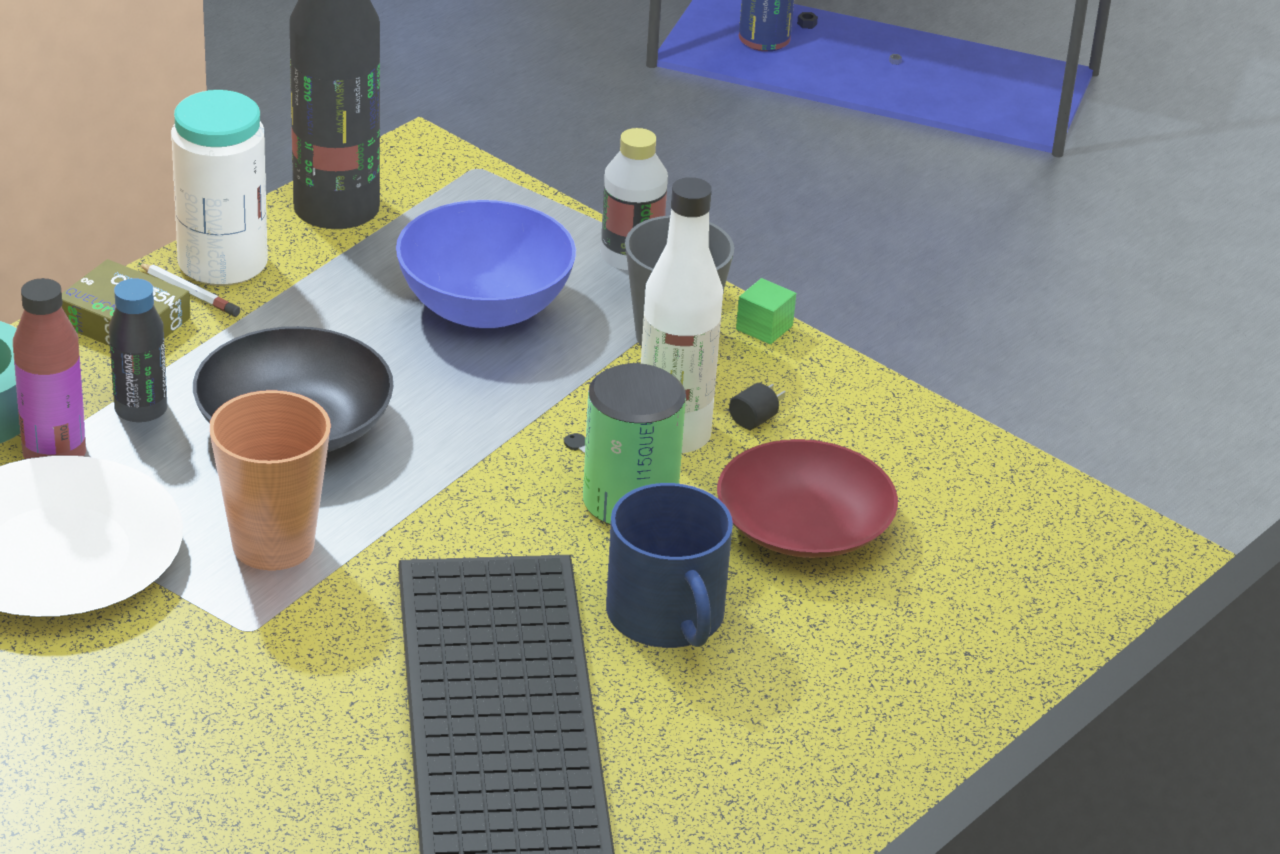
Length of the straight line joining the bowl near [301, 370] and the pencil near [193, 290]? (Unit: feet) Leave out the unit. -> 0.5
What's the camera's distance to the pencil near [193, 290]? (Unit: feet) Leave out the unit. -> 8.3
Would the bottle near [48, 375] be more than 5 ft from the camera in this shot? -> yep
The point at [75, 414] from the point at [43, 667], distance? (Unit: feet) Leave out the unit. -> 0.8
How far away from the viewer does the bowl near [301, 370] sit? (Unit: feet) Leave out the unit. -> 8.0
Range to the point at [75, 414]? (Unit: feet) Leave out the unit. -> 7.6
